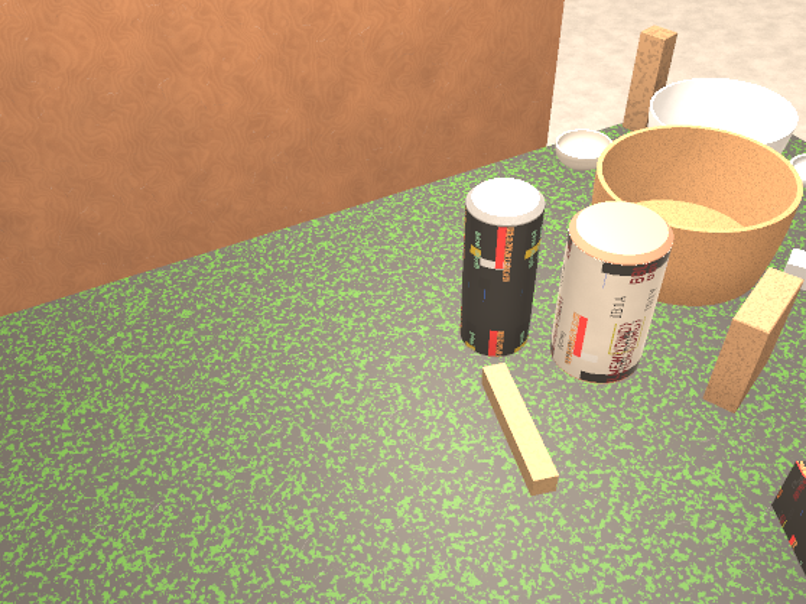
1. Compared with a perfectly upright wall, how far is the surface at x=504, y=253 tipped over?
About 0°.
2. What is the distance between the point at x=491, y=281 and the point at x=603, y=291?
About 7.5 centimetres.
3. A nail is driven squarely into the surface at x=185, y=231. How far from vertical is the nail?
About 90°.
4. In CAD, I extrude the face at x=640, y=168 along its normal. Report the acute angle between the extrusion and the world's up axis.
About 86°.
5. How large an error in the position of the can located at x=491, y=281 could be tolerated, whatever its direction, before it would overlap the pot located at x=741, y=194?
About 8.9 centimetres.
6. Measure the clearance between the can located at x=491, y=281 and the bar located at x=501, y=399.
About 1.8 centimetres.
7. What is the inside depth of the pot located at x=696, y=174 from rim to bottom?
About 7.2 centimetres.
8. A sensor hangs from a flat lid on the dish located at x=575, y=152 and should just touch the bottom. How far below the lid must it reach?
About 1.4 centimetres.
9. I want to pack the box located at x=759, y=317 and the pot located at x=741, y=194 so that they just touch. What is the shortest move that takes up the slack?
About 4.1 centimetres.
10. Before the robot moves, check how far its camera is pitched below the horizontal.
About 43°.
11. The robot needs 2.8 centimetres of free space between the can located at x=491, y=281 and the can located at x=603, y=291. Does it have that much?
No.
